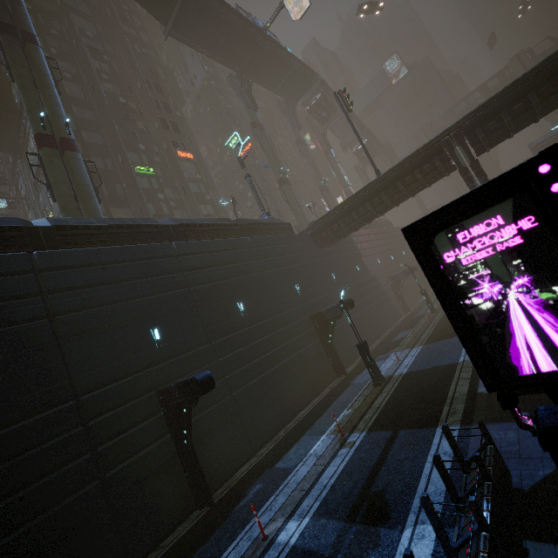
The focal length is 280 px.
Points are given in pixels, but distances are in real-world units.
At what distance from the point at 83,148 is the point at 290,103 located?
32994mm

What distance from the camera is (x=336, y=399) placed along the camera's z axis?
639 inches

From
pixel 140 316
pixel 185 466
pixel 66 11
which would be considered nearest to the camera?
pixel 185 466

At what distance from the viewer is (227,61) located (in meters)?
35.6

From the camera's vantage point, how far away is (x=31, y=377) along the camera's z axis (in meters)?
9.62

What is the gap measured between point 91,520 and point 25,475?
8.45 ft

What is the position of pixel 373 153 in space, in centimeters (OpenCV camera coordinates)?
(1954, -2584, 5762)

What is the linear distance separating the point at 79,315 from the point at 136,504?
24.2ft

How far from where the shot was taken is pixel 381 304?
30.8 metres

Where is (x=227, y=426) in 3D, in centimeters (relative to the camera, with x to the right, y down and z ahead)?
(-249, 721, 1362)

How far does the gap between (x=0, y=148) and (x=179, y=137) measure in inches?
720

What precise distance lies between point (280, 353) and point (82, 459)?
10681 millimetres

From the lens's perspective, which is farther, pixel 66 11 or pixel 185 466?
pixel 66 11

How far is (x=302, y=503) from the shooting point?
347 inches

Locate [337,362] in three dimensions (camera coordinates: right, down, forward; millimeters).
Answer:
(4308, 6095, 20422)

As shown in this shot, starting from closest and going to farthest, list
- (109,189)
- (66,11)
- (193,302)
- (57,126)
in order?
(193,302) < (57,126) < (109,189) < (66,11)

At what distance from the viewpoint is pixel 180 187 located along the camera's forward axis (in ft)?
107

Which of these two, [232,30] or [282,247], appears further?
[232,30]

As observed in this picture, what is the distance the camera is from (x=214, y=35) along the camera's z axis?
32.1 metres

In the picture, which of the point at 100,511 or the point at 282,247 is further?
the point at 282,247

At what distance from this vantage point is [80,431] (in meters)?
9.76

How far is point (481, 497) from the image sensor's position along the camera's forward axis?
203 inches

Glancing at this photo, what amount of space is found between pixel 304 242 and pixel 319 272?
9.82 ft
